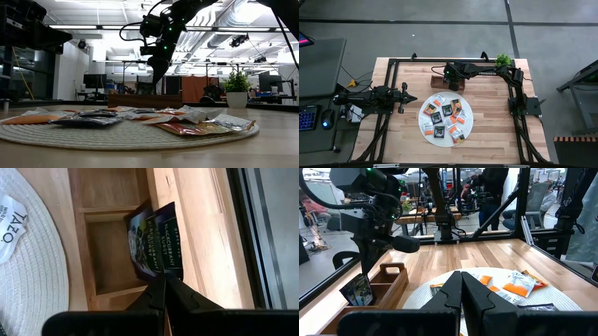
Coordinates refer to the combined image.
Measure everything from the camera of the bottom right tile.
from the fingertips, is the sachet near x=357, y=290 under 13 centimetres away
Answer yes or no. No
